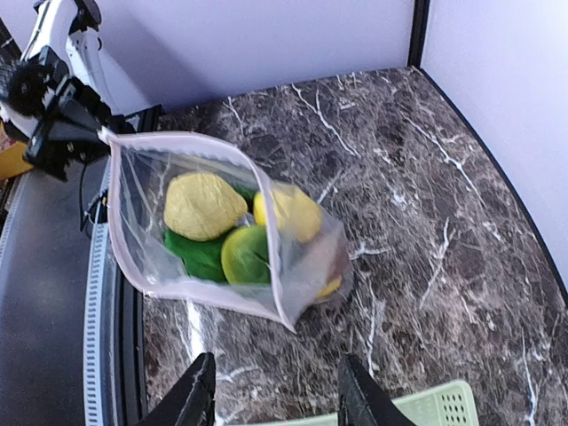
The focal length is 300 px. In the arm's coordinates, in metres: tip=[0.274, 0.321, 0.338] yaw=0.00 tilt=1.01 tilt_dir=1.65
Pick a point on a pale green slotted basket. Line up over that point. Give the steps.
Pale green slotted basket: pixel (446, 404)
Where the gripper would land: (308, 380)
Error right in the picture ≈ 0.178 m
Error up in the picture ≈ -0.055 m
Picture right, in the arm's axes = (cos(yaw), sin(yaw)) = (cos(0.00), sin(0.00)) = (1.000, 0.000)
Picture up, in the arm's axes = (-sin(yaw), cos(yaw)) = (0.000, 1.000)
Move = error right × picture right + error up × picture up = 0.178 × (1.000, 0.000) + (-0.055) × (0.000, 1.000) = (0.178, -0.055) m
Target = tip + move = (0.274, 0.321) + (0.178, -0.055) = (0.452, 0.266) m
Length of the move = √(0.178² + (-0.055)²) = 0.186 m
Lined up before moving (within 0.02 m)? 0.186 ≥ 0.02, so no
